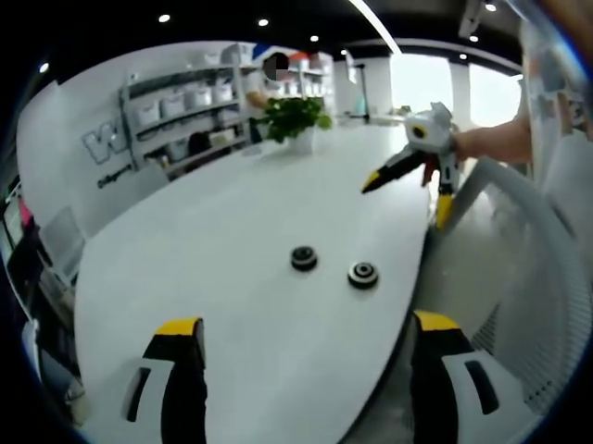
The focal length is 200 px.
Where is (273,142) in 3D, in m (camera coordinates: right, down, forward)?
(-0.204, -0.599, 1.301)

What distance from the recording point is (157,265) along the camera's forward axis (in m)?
0.348

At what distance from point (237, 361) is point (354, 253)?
23.7 centimetres

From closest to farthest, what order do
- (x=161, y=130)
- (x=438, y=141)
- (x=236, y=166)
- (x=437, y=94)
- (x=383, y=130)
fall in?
(x=438, y=141) < (x=236, y=166) < (x=383, y=130) < (x=161, y=130) < (x=437, y=94)

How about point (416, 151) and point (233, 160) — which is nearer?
point (416, 151)

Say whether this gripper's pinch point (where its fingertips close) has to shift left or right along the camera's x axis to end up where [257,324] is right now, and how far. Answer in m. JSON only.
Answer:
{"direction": "left", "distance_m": 0.062}

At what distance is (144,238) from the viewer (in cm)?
45.4

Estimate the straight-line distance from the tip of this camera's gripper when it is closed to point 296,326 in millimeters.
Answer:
125

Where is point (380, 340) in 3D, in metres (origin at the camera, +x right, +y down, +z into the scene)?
(0.090, 0.132, 0.188)

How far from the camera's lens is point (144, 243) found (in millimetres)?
431

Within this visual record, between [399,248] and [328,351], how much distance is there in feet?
0.685

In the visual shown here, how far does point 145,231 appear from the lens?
486 mm

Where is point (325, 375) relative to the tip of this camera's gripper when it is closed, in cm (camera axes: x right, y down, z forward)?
(2.1, 9.9, 5.0)

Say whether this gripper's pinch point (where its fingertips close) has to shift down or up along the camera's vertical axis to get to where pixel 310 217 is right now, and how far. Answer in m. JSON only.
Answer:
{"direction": "up", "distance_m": 0.079}

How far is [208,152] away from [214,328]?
89.03 inches

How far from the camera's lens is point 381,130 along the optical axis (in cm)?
136.2

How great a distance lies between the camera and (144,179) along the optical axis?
0.916 meters

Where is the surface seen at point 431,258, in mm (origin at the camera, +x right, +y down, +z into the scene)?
(232, 56, 298)

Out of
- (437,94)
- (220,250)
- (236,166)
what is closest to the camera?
(220,250)

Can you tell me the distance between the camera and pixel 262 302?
258 mm

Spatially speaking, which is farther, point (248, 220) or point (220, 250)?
point (248, 220)

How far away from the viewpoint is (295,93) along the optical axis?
2.977 meters

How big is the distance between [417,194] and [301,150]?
62.4cm

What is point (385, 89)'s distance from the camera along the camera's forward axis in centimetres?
370.5

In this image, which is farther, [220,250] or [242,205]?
[242,205]

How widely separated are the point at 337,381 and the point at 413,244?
0.836 ft

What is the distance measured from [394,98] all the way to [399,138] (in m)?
4.048
